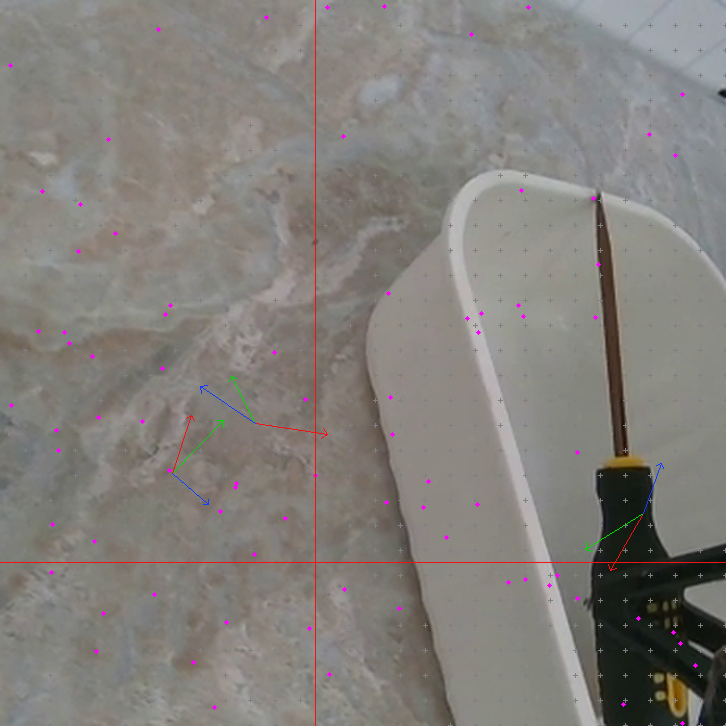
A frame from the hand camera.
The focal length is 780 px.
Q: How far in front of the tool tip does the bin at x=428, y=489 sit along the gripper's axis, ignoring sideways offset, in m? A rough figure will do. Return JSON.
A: {"result_m": 0.14}
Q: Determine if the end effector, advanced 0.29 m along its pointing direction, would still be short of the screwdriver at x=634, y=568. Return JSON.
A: {"result": false}
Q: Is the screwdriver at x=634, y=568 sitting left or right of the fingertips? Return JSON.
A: {"result": "right"}
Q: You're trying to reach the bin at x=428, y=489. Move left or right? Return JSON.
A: {"result": "right"}
